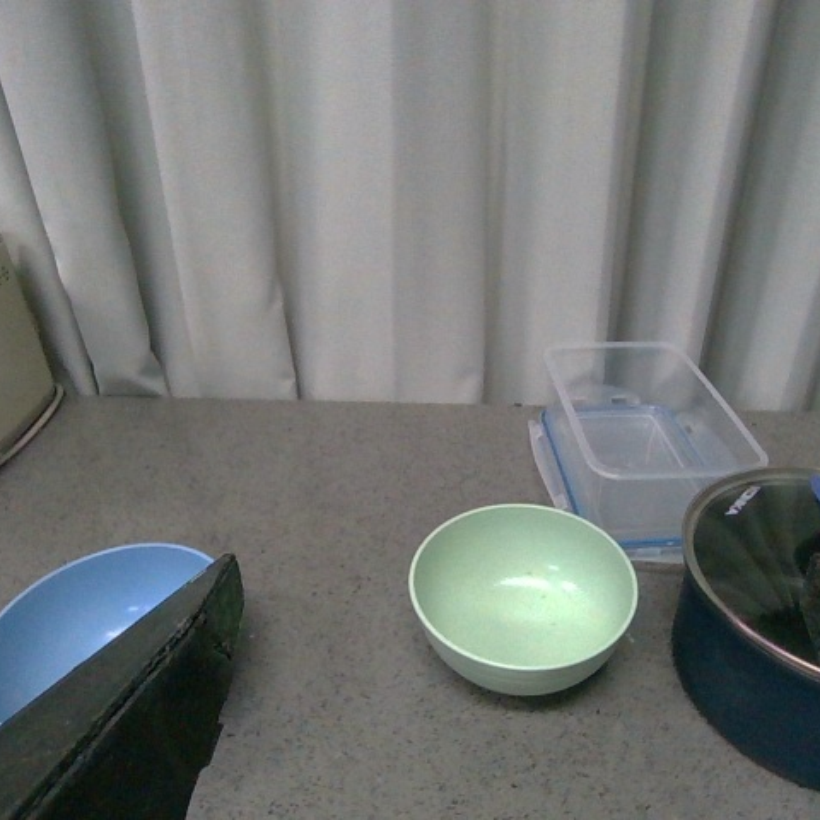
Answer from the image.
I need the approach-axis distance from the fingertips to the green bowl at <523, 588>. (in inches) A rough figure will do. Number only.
10
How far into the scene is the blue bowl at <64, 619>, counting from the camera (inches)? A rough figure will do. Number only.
16
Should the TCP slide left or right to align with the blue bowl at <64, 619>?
left
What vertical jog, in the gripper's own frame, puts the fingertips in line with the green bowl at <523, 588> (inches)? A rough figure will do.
down by 10
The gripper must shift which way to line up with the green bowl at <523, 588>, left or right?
right
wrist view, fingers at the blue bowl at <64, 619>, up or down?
down
